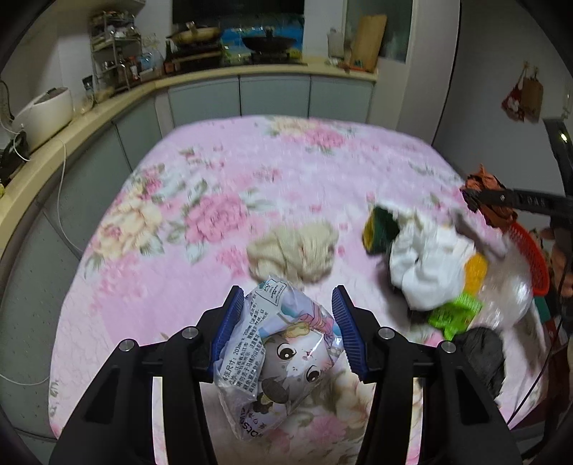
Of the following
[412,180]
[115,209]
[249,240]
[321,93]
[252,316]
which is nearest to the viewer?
[252,316]

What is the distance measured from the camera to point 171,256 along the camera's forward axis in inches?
8.23

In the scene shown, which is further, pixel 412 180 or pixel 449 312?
pixel 412 180

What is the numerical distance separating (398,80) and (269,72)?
2.108ft

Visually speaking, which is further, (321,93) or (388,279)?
(321,93)

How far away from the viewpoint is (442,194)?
306 mm

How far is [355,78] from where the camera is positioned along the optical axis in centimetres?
92.9

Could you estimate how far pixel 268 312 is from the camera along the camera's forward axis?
90 mm

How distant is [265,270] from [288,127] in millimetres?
348

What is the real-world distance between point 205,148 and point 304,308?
35.2 cm

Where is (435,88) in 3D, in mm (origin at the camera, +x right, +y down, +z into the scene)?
(772, -769, 742)

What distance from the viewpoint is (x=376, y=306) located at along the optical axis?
0.183 m

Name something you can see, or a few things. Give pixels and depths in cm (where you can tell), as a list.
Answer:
- green wrapper (455,315): 15.3 cm
- pink floral cloth (201,186): 28.3 cm
- beige rag (297,250): 17.5 cm
- rice cooker (43,111)
- black bag (483,353)
- kitchen counter (201,74): 78.9 cm

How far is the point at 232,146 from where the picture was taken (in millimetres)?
356

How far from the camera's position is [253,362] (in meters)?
0.072

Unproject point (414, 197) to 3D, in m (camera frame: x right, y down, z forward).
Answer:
(0.198, -0.062, 0.294)

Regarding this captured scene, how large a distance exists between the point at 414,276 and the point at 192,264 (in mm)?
201

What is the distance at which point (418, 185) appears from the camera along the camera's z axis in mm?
315
